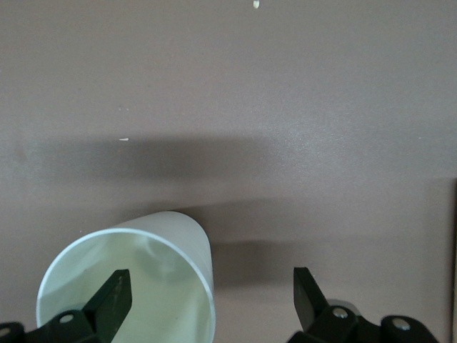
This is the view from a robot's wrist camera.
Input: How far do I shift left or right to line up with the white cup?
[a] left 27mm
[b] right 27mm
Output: [a]
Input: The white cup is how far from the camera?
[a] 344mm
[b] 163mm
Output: [b]
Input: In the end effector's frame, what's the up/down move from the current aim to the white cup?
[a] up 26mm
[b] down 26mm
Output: [b]
